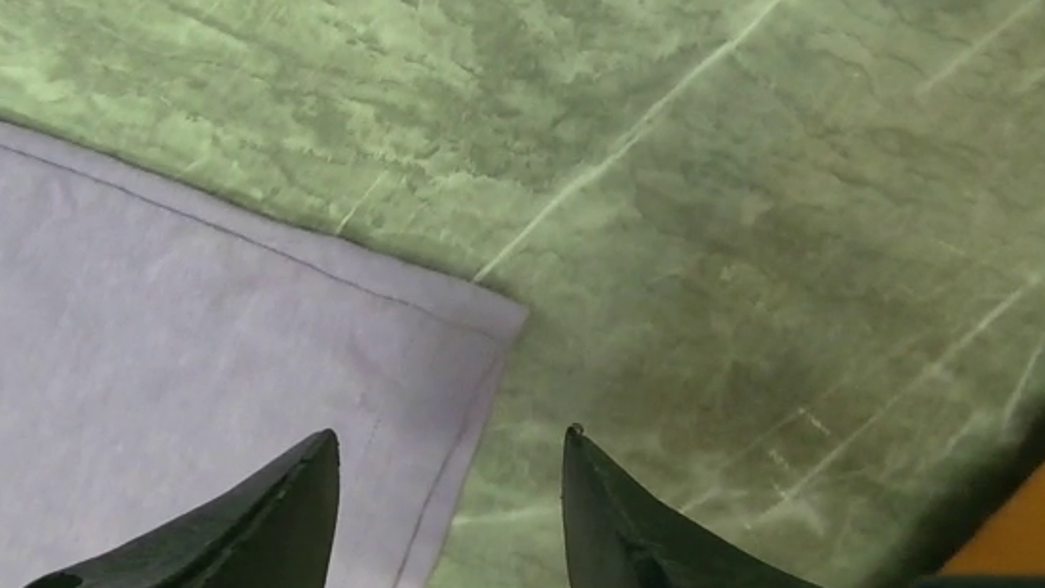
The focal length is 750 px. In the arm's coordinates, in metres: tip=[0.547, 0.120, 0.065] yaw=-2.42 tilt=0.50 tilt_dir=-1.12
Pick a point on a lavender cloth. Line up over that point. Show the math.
Lavender cloth: at (90, 342)
Where the gripper would land: (430, 365)
Offset right in the picture ≈ -0.080 m
Offset up in the picture ≈ 0.010 m
Picture right, in the arm's axes = (cos(yaw), sin(yaw)) = (cos(-2.42), sin(-2.42)) = (-0.751, -0.661)
Picture up, in the arm's axes = (-sin(yaw), cos(yaw)) = (0.661, -0.751)
Move = offset right × picture right + offset up × picture up = -0.080 × (-0.751, -0.661) + 0.010 × (0.661, -0.751) = (0.067, 0.045) m
Target = tip + move = (0.547, 0.120) + (0.067, 0.045) = (0.614, 0.165) m
Length of the move = √(0.067² + 0.045²) = 0.081 m
Lined up already (within 0.02 m)? 0.081 ≥ 0.02, so no
